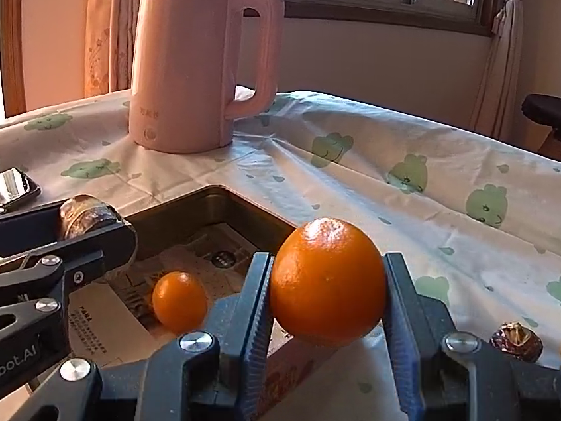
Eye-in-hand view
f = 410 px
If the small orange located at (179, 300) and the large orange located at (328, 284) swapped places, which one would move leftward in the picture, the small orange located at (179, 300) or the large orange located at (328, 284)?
The large orange
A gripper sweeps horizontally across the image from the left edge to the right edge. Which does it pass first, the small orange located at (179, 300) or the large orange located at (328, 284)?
The small orange
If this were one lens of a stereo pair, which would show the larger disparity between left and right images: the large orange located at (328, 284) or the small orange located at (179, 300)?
The large orange
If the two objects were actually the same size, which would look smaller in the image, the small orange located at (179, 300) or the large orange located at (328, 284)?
The small orange
